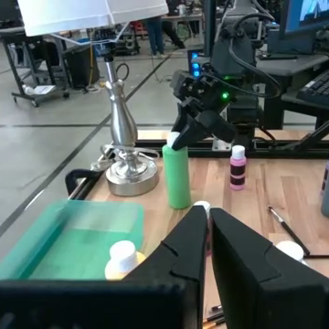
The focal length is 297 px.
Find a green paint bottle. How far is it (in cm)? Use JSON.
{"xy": [177, 178], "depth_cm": 50.8}
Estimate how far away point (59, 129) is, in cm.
271.1
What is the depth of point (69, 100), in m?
3.234
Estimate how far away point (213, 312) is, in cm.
37.5
